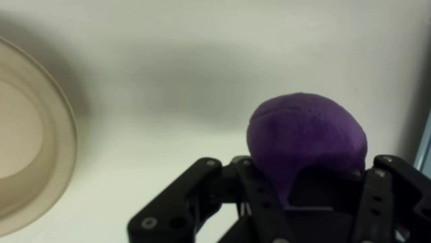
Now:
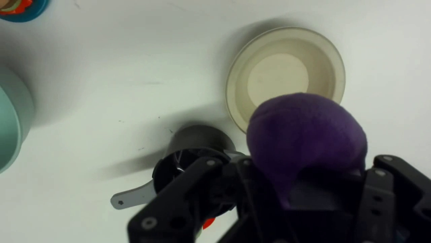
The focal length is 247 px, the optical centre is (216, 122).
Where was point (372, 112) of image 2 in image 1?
hidden
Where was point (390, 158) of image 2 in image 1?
on the gripper
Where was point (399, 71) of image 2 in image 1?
[196, 146]
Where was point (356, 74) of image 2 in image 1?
[130, 139]
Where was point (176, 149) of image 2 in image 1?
out of view
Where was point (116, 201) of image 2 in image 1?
out of view
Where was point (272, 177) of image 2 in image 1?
on the gripper
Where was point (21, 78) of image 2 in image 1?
out of view
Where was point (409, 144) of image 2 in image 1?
out of view
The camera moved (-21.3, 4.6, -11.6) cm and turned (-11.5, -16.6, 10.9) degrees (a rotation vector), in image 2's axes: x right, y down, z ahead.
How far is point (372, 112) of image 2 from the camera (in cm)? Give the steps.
Match in image 1: hidden, so can't triangulate
Estimated depth ≈ 38.2 cm
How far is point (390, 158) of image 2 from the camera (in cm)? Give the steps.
Match in image 1: it moves with the camera, so can't triangulate
Estimated depth ≈ 12.7 cm
